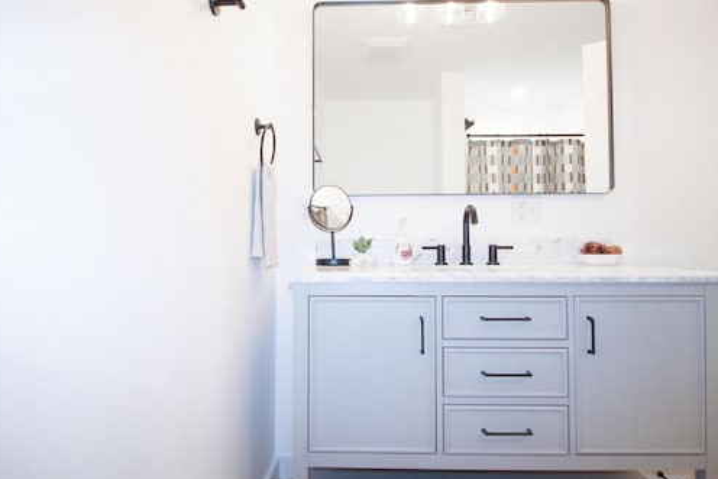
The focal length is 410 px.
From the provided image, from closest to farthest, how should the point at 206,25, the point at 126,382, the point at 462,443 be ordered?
the point at 126,382 → the point at 206,25 → the point at 462,443

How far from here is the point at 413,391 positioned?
135 centimetres

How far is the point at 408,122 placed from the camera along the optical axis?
1.89 meters

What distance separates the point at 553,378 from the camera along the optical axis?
1338mm

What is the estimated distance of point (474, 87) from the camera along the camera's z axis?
1910 mm

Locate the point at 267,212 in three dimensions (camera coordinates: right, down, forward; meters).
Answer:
(-0.35, -0.10, 1.51)

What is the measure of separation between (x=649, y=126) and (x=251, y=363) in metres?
2.04

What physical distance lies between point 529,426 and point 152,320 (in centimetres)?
118

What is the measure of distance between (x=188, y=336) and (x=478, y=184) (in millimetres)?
1441

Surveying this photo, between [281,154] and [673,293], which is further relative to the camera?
[281,154]

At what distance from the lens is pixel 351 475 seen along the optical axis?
175 cm

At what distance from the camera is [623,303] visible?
1.36 m

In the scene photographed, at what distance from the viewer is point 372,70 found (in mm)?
1904

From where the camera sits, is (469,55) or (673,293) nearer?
(673,293)

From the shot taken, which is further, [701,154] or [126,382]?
[701,154]

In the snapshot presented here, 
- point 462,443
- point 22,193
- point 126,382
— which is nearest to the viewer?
point 22,193

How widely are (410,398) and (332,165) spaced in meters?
1.08

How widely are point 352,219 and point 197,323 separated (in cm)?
105

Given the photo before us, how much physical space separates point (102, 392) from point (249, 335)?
842 millimetres

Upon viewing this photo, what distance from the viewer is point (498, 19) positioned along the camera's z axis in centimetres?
191

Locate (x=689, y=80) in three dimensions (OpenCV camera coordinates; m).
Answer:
(1.52, -0.73, 1.91)

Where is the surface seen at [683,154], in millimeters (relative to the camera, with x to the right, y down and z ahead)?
(1485, -391, 1902)

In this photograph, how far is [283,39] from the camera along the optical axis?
6.35ft
